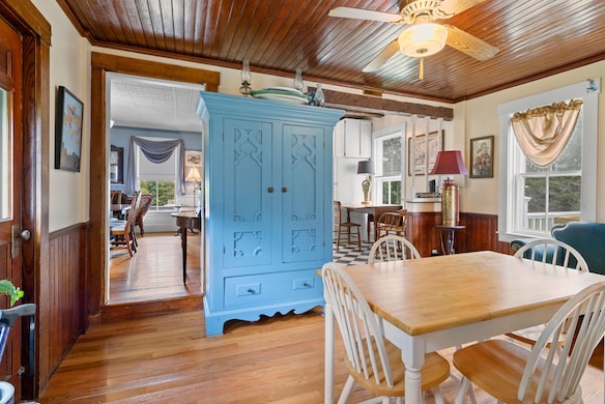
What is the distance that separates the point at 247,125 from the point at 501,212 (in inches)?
119

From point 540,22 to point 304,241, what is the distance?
2.42m

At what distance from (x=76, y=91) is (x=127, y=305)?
1790 mm

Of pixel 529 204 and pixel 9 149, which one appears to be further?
pixel 529 204

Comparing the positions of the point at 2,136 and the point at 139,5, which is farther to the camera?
the point at 139,5

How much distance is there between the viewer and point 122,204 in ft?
22.0

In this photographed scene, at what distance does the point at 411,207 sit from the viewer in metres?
4.02

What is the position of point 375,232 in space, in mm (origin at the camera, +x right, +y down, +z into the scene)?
(1323, 553, 5749)

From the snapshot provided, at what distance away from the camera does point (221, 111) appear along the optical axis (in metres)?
2.52

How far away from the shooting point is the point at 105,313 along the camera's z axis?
279 cm

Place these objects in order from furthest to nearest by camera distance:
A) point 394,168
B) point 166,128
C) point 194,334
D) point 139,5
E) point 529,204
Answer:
point 166,128 > point 394,168 > point 529,204 > point 194,334 > point 139,5

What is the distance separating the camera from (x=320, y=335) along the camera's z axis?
8.42 ft

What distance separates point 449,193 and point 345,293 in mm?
2761

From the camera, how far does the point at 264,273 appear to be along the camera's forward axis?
272cm

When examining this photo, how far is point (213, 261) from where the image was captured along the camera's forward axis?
8.44 feet

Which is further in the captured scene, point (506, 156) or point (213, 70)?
point (506, 156)

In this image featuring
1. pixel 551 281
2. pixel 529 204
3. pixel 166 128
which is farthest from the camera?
pixel 166 128

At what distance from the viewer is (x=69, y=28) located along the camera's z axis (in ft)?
7.33

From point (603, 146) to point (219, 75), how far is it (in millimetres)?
3544

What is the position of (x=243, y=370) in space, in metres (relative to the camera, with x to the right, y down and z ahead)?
(-0.37, 1.08, 2.07)

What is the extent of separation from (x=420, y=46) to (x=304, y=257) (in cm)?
186

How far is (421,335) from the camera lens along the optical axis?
1.08m

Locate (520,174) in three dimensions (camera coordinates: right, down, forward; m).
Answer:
(2.46, -0.31, 3.55)
